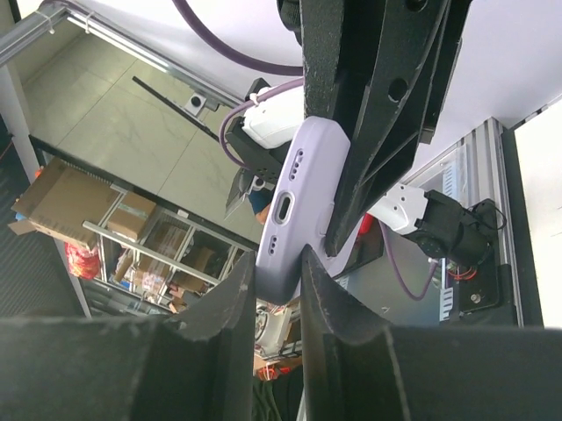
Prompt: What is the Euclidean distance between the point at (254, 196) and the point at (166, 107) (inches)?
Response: 55.4 inches

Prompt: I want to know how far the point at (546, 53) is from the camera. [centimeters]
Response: 58.6 centimeters

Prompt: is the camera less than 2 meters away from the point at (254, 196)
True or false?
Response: false

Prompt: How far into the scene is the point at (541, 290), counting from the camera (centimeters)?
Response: 44.3 centimeters

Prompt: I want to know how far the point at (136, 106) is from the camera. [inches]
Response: 119.7 inches

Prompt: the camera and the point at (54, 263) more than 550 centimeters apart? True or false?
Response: false

